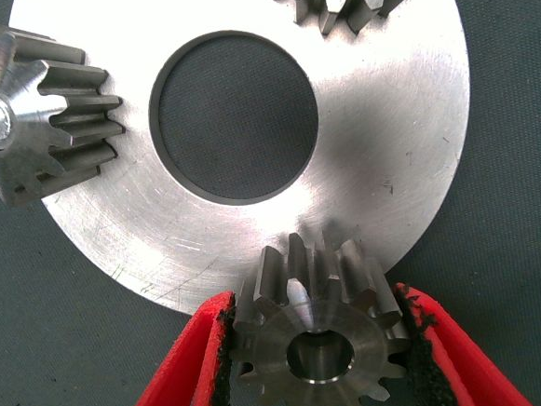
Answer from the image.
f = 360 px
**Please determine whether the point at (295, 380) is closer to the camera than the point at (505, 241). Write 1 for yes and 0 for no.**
1

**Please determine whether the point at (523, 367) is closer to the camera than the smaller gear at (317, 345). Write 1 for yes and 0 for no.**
0

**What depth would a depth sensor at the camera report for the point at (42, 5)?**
0.100 metres, roughly.

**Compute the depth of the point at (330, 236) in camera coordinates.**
0.114 metres from the camera.

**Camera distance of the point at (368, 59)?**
Close to 0.099 metres.

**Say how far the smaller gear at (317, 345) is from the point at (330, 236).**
They're about 0.037 metres apart.

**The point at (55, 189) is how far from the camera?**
About 0.095 metres from the camera.

